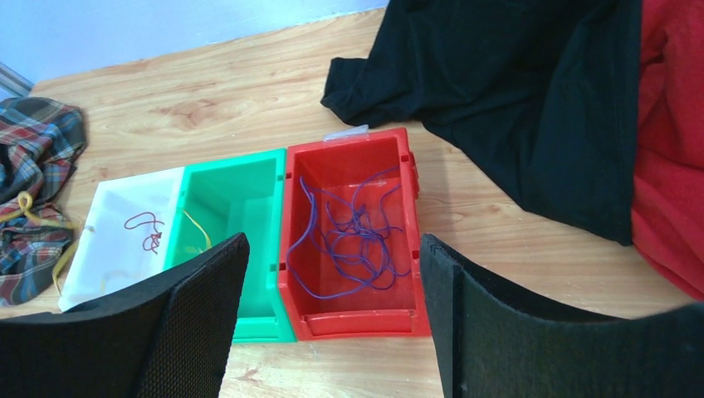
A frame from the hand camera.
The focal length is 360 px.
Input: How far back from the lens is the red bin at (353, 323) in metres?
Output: approximately 0.305 metres
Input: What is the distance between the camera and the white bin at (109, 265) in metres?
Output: approximately 0.403 metres
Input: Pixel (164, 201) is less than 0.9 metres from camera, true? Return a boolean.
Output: true
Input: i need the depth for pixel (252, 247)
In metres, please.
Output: approximately 0.411 metres
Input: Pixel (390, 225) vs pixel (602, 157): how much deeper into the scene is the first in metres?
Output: approximately 0.100 metres
